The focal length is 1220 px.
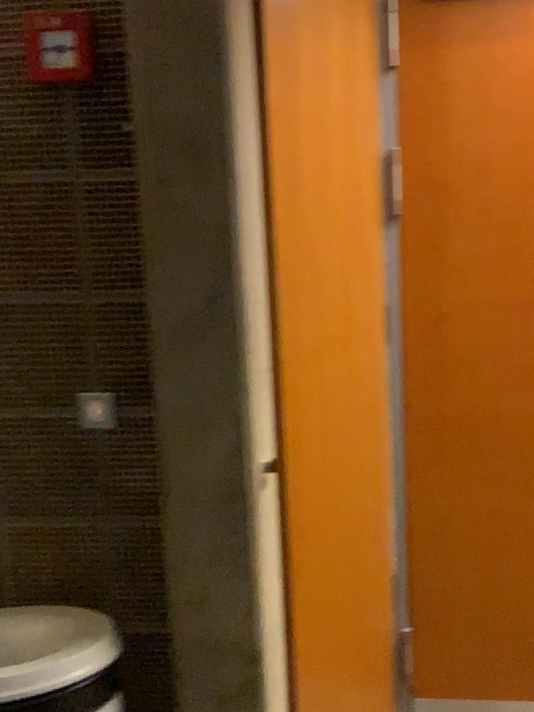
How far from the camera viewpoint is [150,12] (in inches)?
95.5

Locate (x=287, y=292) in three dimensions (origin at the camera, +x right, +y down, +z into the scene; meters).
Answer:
(0.05, -0.13, 2.66)

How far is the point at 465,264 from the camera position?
3.07 metres

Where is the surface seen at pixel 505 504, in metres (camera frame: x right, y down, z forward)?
(0.62, 0.39, 3.15)

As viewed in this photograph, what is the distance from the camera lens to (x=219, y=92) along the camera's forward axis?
2202 millimetres

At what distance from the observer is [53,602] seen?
279 centimetres

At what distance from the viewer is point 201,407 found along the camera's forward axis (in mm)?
2296

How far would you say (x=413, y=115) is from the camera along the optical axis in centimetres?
303

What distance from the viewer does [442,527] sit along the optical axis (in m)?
3.19

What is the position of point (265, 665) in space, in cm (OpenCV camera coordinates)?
(0, 64, 252)

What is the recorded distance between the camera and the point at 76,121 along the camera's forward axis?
2.62 m

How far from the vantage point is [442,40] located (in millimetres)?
3002
